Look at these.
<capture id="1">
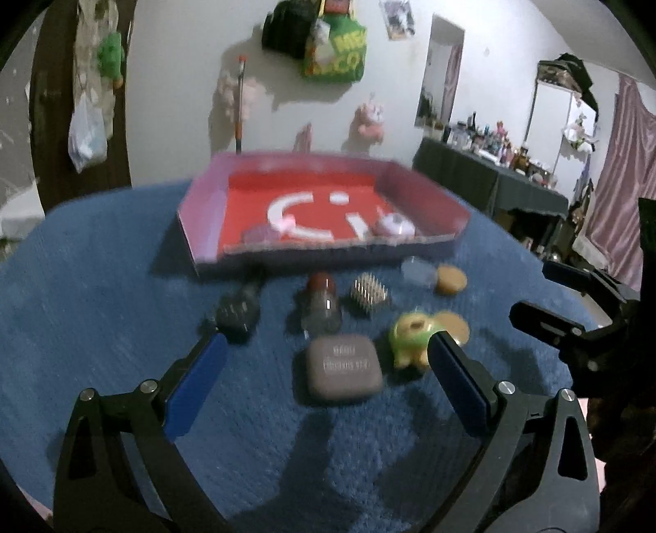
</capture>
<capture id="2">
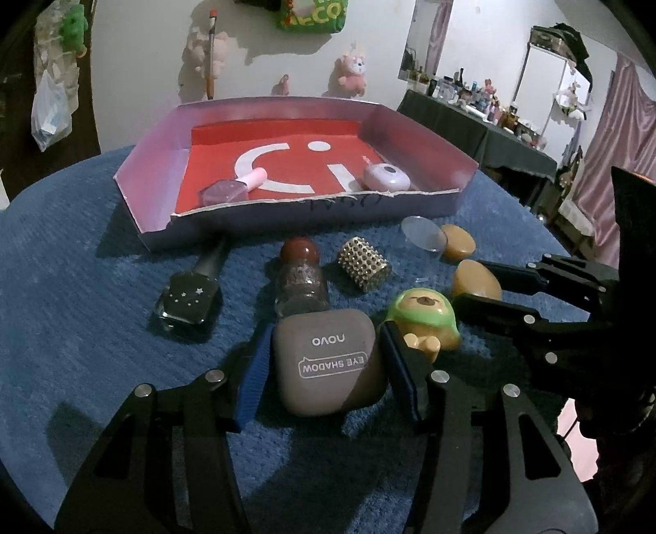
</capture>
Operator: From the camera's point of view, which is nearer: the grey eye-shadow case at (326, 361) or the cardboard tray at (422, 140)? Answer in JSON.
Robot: {"answer": "grey eye-shadow case"}
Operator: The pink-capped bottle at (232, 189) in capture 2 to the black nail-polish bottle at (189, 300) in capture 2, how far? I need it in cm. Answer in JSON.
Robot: {"answer_cm": 10.5}
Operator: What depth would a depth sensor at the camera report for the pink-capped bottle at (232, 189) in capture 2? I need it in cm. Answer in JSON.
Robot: {"answer_cm": 19.0}
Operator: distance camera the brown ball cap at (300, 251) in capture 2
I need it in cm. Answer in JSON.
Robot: {"answer_cm": 15.4}
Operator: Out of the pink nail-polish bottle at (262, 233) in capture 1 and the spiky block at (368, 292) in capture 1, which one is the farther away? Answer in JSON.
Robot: {"answer": "pink nail-polish bottle"}
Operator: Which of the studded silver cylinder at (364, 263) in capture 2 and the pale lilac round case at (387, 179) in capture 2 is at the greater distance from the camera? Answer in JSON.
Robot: {"answer": "pale lilac round case"}
